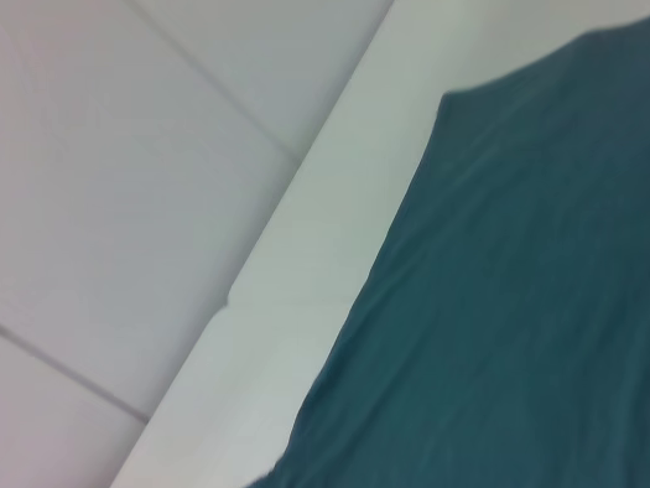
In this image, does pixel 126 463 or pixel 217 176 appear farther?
pixel 217 176

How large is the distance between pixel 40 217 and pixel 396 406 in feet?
1.58

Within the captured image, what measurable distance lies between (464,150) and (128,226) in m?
0.41

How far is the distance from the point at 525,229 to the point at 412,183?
19.5 centimetres

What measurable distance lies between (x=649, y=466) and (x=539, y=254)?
198 mm

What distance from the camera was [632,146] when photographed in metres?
0.55

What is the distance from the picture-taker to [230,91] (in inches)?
38.50

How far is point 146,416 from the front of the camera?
89.6 cm

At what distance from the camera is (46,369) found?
833mm

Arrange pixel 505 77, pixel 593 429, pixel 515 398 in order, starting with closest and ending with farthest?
pixel 593 429 < pixel 515 398 < pixel 505 77

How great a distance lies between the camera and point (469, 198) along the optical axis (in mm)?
663

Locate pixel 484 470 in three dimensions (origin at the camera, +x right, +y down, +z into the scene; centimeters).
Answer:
(10.0, 14.1, 46.3)

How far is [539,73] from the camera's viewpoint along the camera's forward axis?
0.71 m

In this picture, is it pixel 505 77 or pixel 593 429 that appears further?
pixel 505 77

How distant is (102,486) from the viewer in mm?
857

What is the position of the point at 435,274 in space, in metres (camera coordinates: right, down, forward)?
(0.093, 0.026, 0.630)

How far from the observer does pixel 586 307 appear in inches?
19.11

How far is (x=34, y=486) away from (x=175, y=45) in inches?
20.92

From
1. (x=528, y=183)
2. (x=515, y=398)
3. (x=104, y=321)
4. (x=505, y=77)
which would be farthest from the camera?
(x=104, y=321)

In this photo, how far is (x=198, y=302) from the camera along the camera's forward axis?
935 millimetres

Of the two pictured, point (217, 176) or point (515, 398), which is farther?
point (217, 176)

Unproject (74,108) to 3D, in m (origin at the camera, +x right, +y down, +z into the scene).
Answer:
(-0.280, -0.152, 0.867)

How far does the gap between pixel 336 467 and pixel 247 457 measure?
13.1 centimetres
